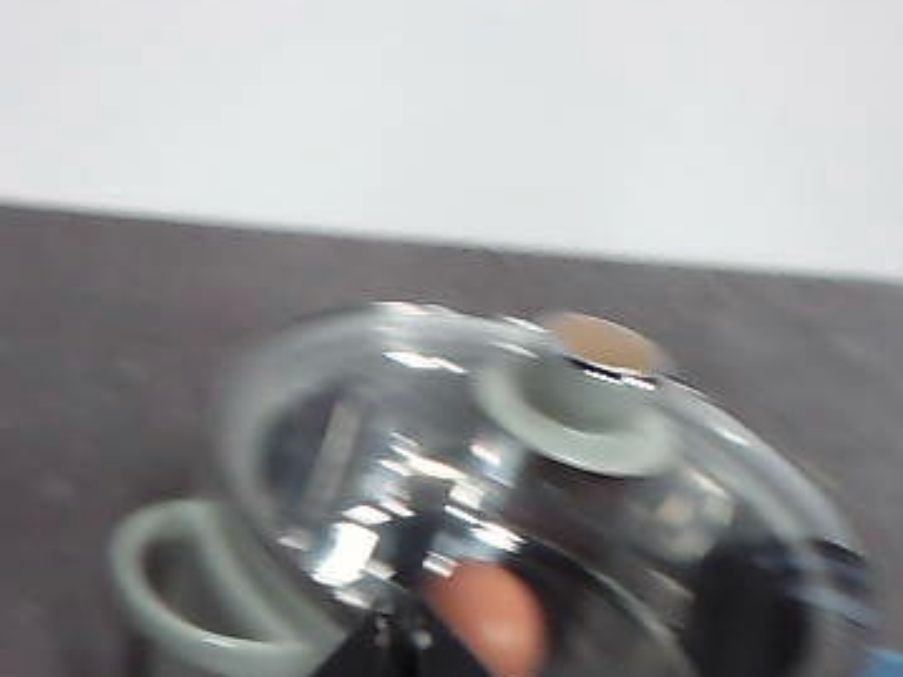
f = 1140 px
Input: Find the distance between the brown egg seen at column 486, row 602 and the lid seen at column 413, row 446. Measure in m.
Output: Estimated: 0.093 metres.
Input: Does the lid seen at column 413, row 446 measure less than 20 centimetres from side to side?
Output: Yes
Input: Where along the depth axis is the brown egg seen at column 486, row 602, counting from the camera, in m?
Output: Approximately 0.406 metres.
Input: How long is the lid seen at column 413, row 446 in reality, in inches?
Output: Around 9.1 inches long.
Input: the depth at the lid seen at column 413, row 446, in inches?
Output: 18.8 inches or so.
